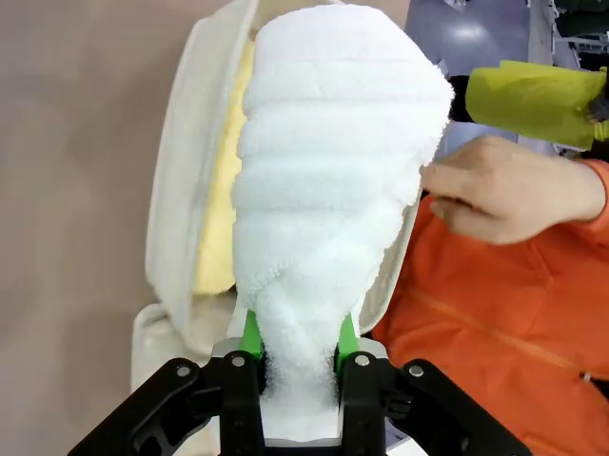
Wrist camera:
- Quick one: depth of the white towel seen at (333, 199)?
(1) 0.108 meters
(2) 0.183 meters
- (1) 0.108 meters
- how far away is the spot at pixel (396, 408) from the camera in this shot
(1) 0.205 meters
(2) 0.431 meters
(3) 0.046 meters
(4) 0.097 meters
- (4) 0.097 meters
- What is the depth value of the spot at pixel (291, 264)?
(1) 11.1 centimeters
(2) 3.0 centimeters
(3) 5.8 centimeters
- (1) 11.1 centimeters
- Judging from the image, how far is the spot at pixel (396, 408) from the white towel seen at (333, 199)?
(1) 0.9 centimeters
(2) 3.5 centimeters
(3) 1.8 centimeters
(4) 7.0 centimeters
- (4) 7.0 centimeters
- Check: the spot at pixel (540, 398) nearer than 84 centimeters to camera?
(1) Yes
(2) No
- (1) Yes
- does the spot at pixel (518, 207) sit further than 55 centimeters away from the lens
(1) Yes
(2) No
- (2) No
